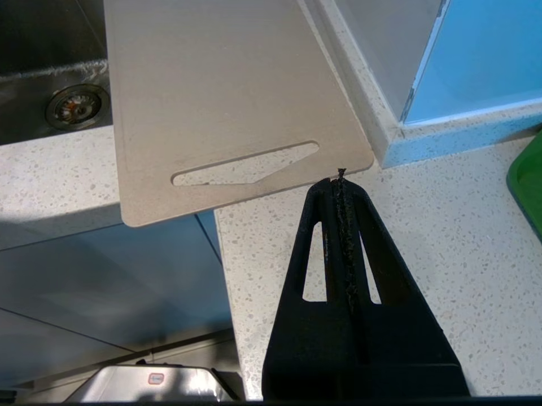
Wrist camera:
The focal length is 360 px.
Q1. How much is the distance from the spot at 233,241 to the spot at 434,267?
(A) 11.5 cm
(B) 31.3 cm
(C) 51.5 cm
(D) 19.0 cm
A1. D

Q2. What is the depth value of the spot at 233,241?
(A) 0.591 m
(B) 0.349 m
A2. B

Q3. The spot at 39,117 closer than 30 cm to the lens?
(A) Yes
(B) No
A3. B

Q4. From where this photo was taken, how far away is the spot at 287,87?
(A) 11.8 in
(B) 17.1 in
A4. B

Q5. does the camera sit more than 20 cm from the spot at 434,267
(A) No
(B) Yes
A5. B

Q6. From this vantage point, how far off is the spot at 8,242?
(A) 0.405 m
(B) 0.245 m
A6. A

